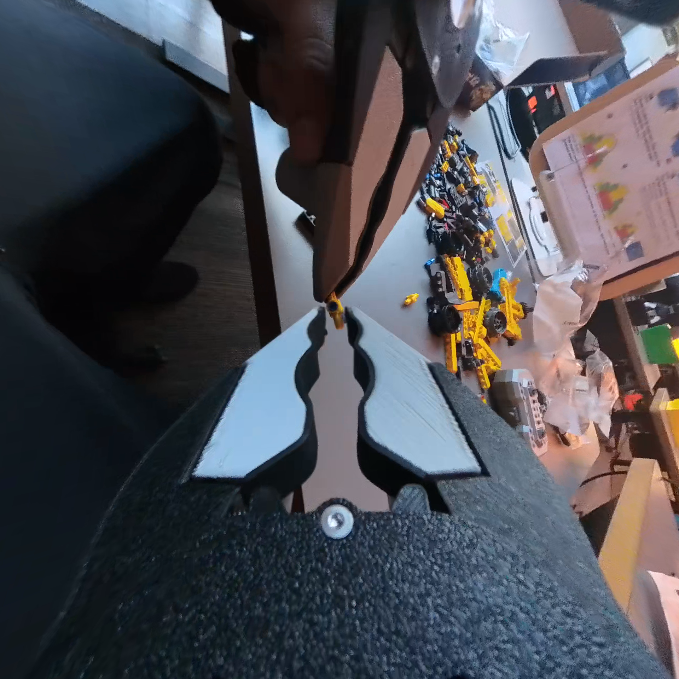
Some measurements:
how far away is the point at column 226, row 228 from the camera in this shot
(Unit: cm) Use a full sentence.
The point at column 226, row 228 sits 92.8 cm from the camera.
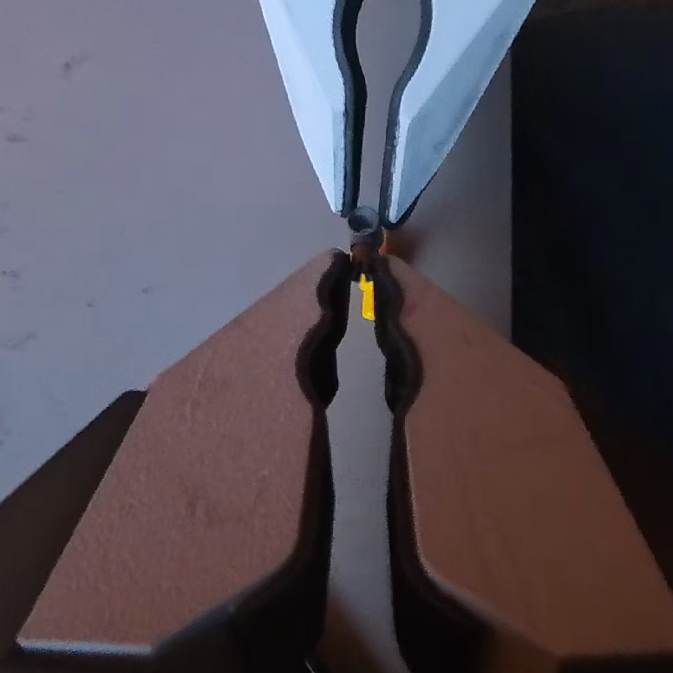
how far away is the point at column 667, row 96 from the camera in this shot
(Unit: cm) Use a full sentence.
The point at column 667, row 96 sits 28.5 cm from the camera.
